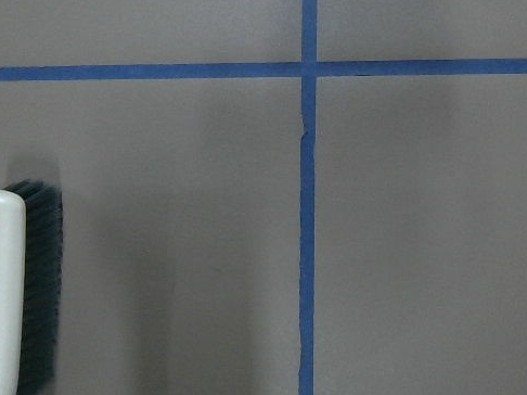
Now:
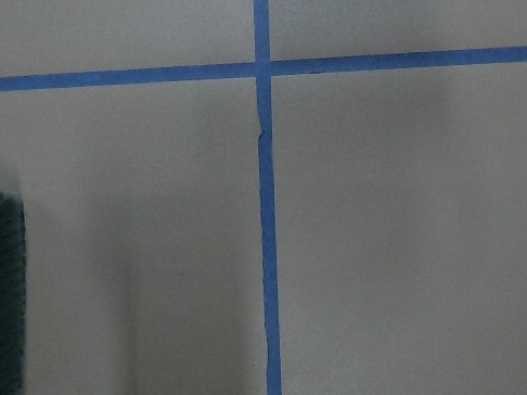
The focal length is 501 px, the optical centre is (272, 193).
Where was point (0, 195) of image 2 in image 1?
[41, 184]
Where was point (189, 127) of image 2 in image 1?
[232, 124]
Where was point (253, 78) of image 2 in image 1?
[298, 78]
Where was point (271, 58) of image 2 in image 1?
[318, 58]
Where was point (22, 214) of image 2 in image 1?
[60, 204]
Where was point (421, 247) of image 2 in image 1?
[460, 255]
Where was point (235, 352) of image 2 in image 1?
[269, 350]
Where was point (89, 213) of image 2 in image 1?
[128, 206]
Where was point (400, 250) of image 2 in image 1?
[439, 256]
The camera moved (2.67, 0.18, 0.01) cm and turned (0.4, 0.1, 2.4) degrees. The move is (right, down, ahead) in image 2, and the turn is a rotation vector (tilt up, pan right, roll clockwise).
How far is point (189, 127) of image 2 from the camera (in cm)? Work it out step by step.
In image 1: (232, 124)
Lens distortion: small
With the camera's turn undone = (232, 124) rotated by (-0.4, -0.1, -2.4) degrees = (228, 129)
Disparity in x = 228 - 189 = 39 px
Pixels from centre = 228 - 272 = -44 px
Depth = (focal length × move right - pixels from centre × move ahead) / disparity = (501 × 2.67 - (-44) × 0.01) / 39 = (1337.67 - (-0.44)) / 39 = 1338.11 / 39 = 34.3 cm
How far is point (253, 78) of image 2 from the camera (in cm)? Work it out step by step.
In image 1: (298, 78)
Lens distortion: small
With the camera's turn undone = (298, 78) rotated by (-0.4, -0.1, -2.4) degrees = (292, 81)
Disparity in x = 292 - 253 = 39 px
Pixels from centre = 292 - 272 = 20 px
Depth = (focal length × move right - pixels from centre × move ahead) / disparity = (501 × 2.67 - 20 × 0.01) / 39 = (1337.67 - 0.2) / 39 = 1337.47 / 39 = 34.3 cm
